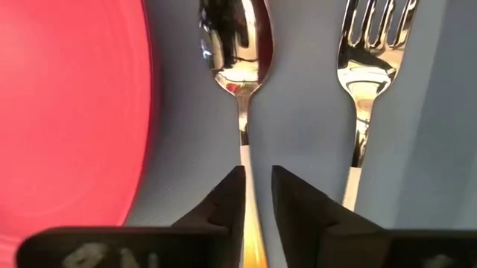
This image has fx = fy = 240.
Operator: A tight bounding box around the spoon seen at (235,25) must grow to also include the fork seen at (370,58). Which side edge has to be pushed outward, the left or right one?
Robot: right
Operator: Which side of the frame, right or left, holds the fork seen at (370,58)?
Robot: right
